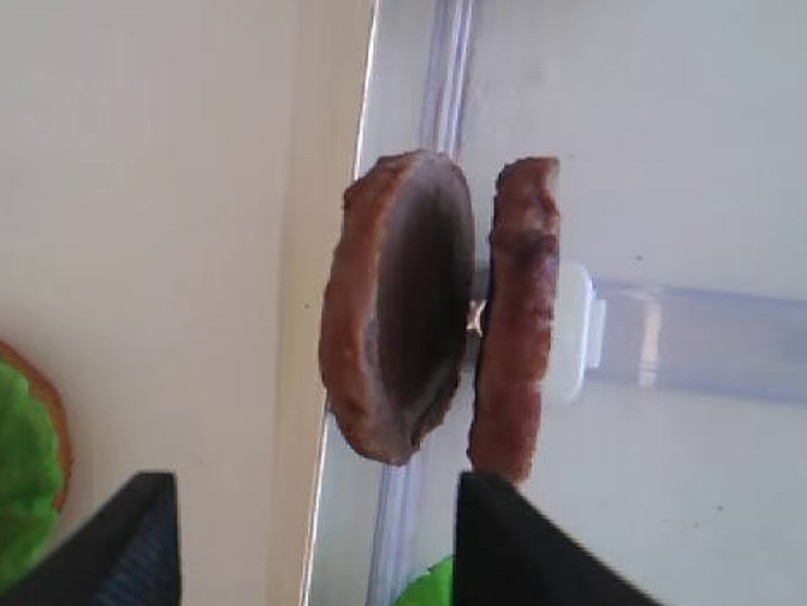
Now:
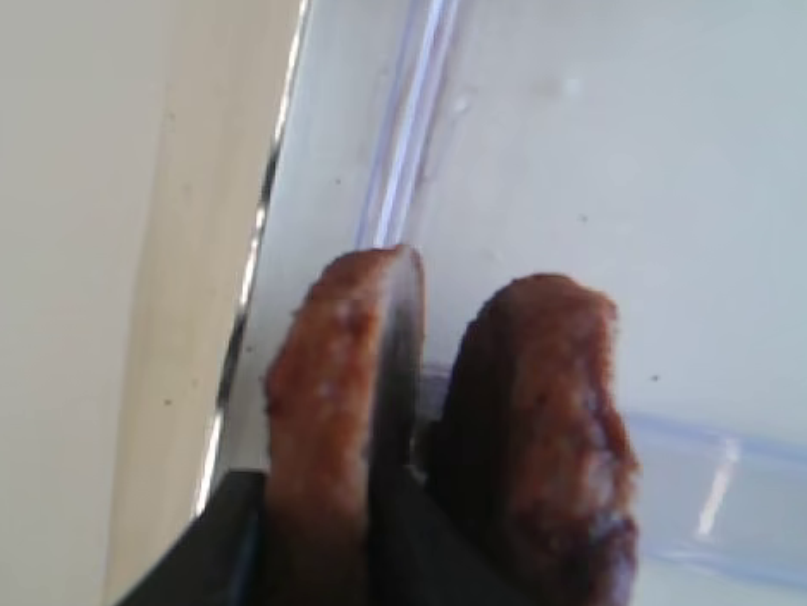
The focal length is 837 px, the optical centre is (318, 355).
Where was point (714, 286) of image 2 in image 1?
[668, 187]
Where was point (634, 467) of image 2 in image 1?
[556, 215]
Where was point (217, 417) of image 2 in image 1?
hidden
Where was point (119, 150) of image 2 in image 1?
[267, 150]
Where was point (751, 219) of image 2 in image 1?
[685, 140]
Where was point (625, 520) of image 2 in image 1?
[549, 235]
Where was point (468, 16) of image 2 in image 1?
[477, 39]
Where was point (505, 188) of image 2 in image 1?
[514, 141]
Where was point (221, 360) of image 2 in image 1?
hidden
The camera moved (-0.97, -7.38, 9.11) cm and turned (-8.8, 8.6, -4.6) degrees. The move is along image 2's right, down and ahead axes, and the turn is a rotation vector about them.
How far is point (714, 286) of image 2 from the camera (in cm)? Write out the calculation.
In image 1: (668, 187)
Lens distortion: small
Corrected for the turn = (668, 187) rotated by (8.8, -8.6, 4.6) degrees = (556, 84)
Shift in y = 84 - 286 = -202 px
Pixels from centre = 84 - 355 = -271 px
Depth = (focal length * move down - pixels from centre * move ahead) / shift = (837 * (-7.38) - (-271) * 9.11) / (-202) = (-6177.06 - (-2468.81)) / (-202) = -3708.25 / (-202) = 18.4 cm
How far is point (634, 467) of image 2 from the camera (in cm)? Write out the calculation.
In image 1: (556, 215)
Lens distortion: small
Corrected for the turn = (556, 215) rotated by (8.8, -8.6, 4.6) degrees = (446, 100)
Shift in y = 100 - 467 = -367 px
Pixels from centre = 100 - 355 = -255 px
Depth = (focal length * move down - pixels from centre * move ahead) / shift = (837 * (-7.38) - (-255) * 9.11) / (-367) = (-6177.06 - (-2323.05)) / (-367) = -3854.01 / (-367) = 10.5 cm
